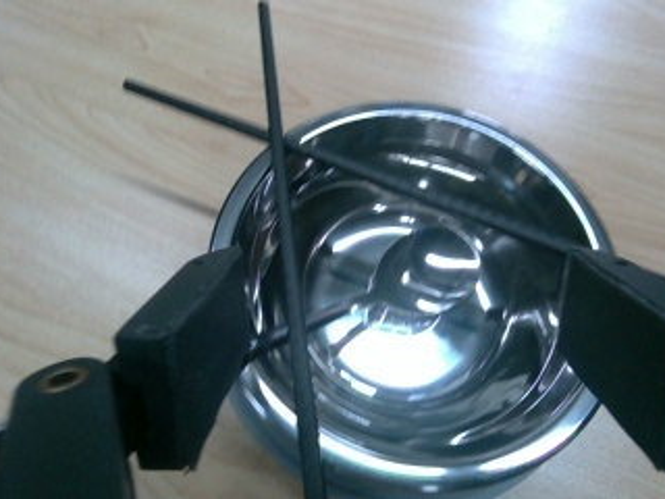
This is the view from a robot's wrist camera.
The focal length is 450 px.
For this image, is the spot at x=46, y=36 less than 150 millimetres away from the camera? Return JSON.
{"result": false}
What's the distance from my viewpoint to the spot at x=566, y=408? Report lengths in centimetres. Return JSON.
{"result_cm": 12.5}
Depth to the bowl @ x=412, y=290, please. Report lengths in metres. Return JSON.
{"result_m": 0.176}
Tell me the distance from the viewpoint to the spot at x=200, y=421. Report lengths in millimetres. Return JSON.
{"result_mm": 75}
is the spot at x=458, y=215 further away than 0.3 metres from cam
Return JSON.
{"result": false}
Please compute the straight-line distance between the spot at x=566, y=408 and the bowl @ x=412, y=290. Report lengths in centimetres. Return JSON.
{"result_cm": 6.9}
